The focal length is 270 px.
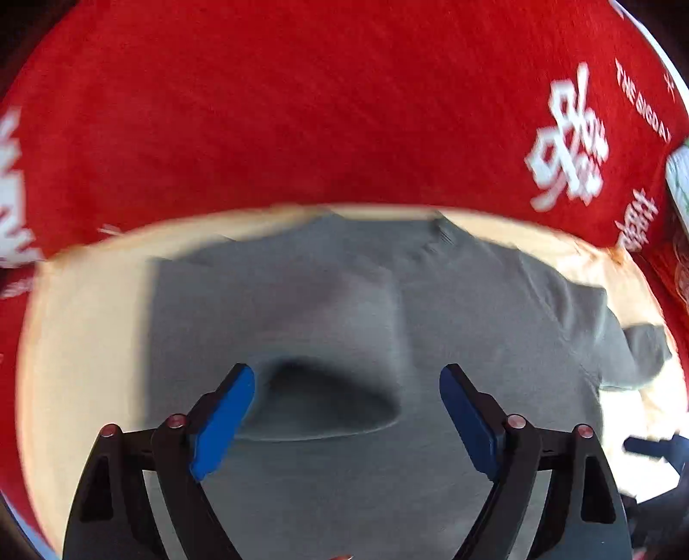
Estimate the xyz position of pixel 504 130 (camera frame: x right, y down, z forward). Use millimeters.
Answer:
(160, -156, 189)

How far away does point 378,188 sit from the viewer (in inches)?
10.11

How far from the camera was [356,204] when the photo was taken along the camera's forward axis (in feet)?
0.873

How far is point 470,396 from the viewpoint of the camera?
85 mm

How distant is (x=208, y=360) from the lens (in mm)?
167

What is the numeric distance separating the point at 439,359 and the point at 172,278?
0.231 metres

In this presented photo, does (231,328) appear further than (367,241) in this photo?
No

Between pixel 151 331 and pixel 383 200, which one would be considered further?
pixel 383 200

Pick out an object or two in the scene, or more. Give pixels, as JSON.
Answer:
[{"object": "cream cloth", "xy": [86, 336]}]

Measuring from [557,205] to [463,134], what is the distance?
8.03 inches

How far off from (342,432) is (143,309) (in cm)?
18.8

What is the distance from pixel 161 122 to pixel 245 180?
0.103m

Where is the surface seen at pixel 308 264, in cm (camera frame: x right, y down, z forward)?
(-2.5, -2.2, 21.3)

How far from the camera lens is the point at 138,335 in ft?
0.571

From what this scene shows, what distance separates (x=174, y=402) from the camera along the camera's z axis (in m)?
0.150

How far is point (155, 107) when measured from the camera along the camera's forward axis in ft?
0.469

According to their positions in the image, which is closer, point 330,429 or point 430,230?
point 330,429

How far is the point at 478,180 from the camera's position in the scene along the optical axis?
246mm
